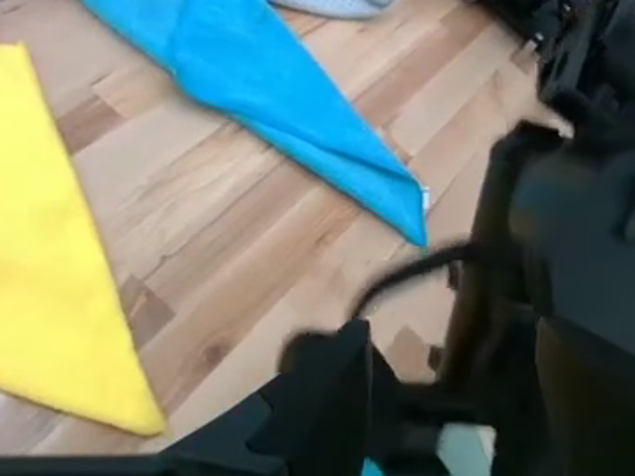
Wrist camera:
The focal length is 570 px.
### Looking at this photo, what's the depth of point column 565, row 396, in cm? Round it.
I'd say 9 cm.

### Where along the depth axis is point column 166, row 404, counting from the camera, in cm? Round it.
38 cm, roughly.

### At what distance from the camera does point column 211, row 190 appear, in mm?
Roughly 453 mm from the viewpoint.

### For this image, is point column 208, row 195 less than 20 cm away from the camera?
No

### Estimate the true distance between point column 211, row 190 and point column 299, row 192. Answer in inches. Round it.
Roughly 3 in in a straight line.

